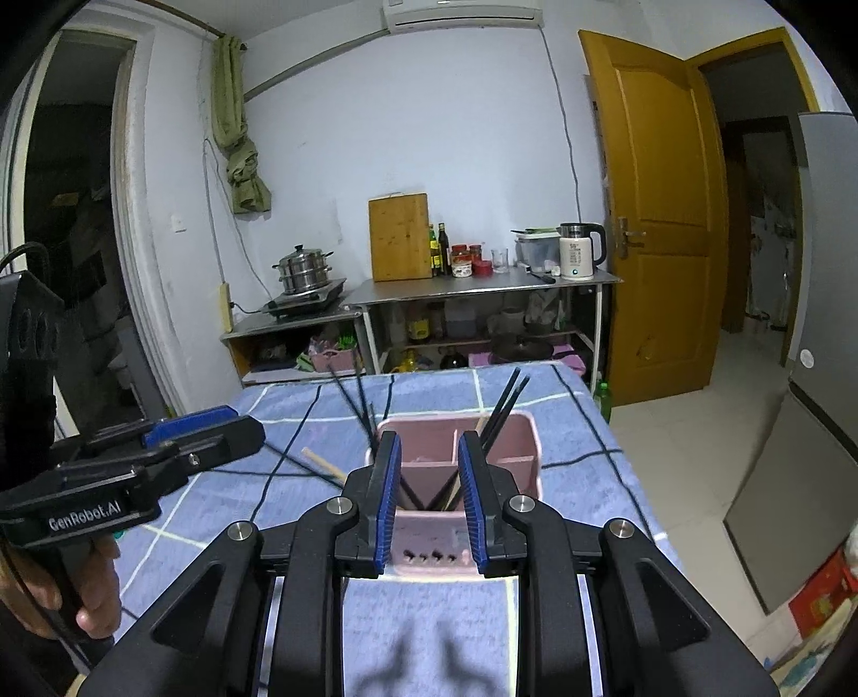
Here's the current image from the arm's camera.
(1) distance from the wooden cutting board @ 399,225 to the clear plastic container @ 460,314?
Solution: 553 mm.
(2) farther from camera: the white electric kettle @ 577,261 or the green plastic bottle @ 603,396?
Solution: The green plastic bottle.
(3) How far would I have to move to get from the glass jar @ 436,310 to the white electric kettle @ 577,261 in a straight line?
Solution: 746 mm.
